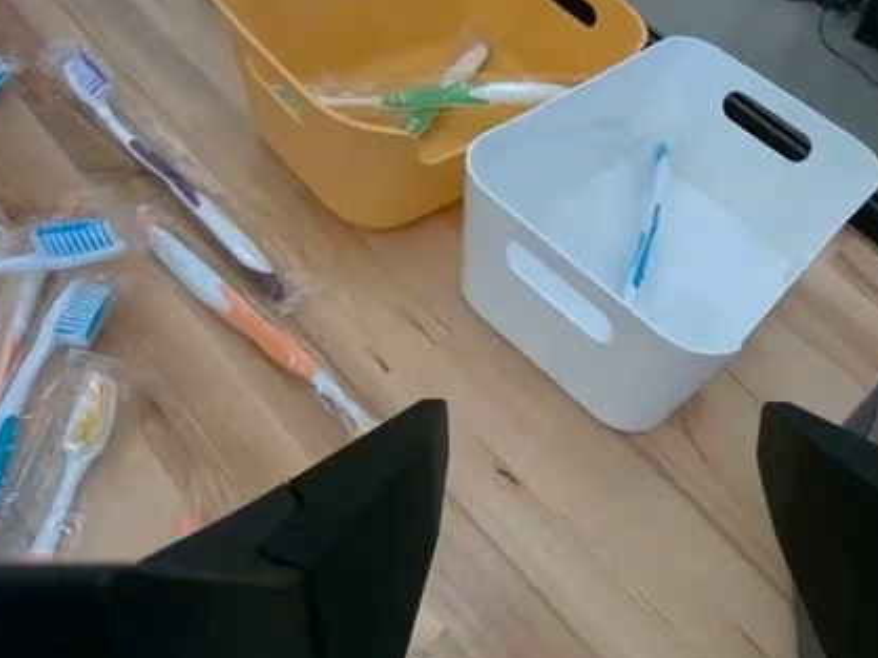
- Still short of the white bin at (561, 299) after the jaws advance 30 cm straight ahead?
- Nope
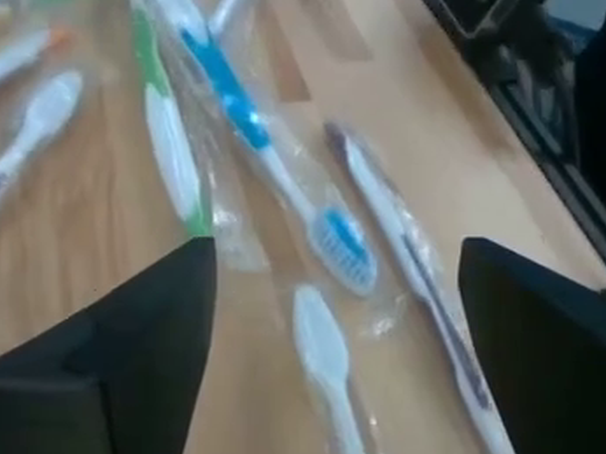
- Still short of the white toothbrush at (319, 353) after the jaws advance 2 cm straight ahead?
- Yep
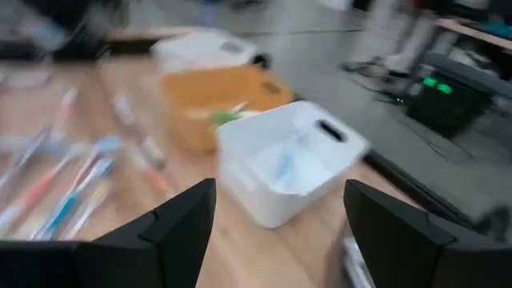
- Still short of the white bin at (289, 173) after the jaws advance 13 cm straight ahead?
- Yep
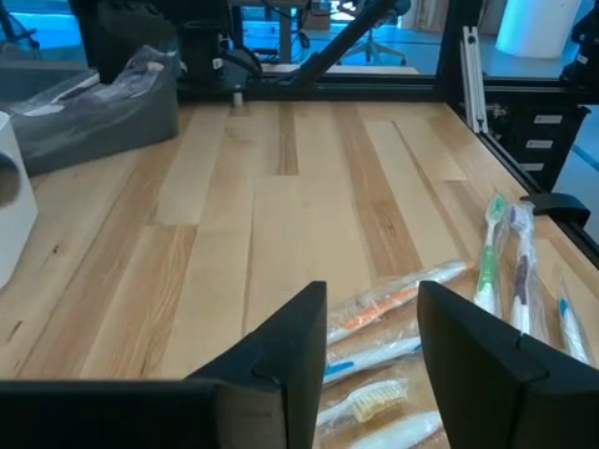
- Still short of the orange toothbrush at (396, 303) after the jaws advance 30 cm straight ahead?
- Nope
